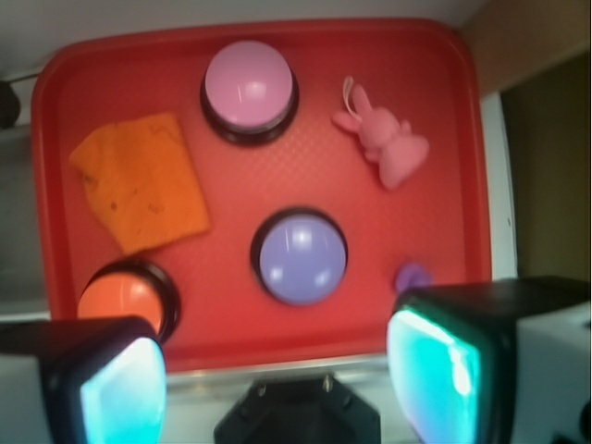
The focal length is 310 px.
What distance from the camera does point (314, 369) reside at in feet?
0.903

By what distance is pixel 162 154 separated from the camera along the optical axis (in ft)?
0.823

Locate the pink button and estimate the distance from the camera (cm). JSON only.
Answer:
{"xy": [248, 85], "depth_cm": 24.0}

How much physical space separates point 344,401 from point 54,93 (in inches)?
14.88

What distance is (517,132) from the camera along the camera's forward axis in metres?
0.286

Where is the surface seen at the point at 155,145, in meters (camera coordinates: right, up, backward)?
(-0.104, 0.067, -0.250)

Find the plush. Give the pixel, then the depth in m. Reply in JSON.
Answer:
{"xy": [388, 141], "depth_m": 0.252}

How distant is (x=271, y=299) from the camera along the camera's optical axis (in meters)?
0.278

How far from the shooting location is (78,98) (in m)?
0.262

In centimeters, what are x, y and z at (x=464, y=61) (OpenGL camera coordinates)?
(17.2, 15.4, -27.0)

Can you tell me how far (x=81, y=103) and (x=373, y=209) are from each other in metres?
0.283

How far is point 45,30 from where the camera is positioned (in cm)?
23.3

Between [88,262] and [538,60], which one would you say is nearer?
[538,60]

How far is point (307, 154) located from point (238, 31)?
0.122 metres

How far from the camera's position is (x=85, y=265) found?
26.7 cm

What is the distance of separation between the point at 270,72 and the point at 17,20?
0.215 metres

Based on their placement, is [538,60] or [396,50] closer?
[538,60]

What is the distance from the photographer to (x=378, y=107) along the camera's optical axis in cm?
28.0
